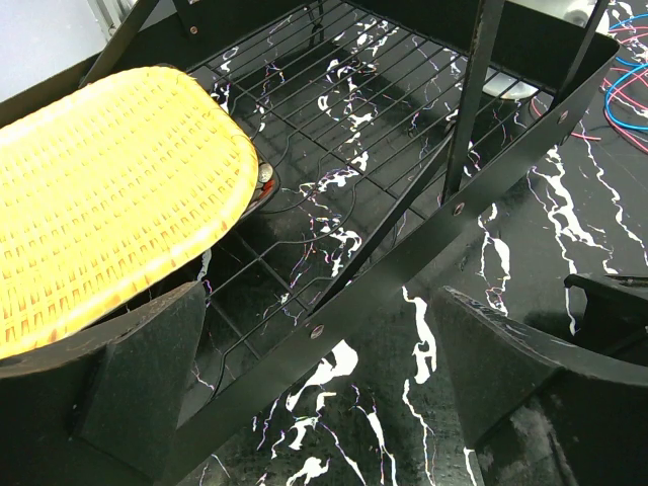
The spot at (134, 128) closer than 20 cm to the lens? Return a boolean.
False

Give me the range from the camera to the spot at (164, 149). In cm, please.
It's 25.4 cm away.

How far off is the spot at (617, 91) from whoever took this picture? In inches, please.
That's 13.7 in.

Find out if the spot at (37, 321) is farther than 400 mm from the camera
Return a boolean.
False

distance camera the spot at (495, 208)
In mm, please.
It's roughly 283 mm from the lens.

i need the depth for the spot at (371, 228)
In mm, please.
The spot at (371, 228) sits about 276 mm away.

